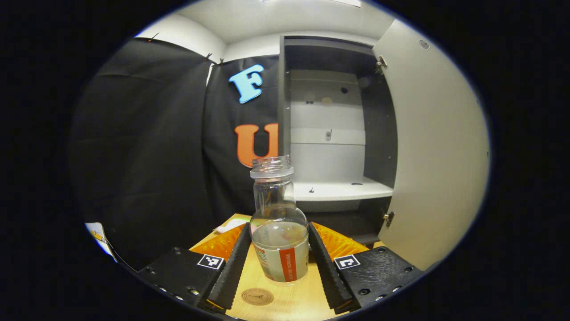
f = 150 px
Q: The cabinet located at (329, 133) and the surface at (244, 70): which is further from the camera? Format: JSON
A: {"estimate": "surface at (244, 70)"}
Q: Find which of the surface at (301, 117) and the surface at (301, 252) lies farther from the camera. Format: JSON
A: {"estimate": "surface at (301, 117)"}
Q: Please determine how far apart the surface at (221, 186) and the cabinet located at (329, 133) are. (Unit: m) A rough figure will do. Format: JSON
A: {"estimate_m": 0.72}
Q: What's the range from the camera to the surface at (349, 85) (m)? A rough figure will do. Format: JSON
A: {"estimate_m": 0.53}
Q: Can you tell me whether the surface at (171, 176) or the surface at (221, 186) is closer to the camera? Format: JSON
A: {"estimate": "surface at (171, 176)"}
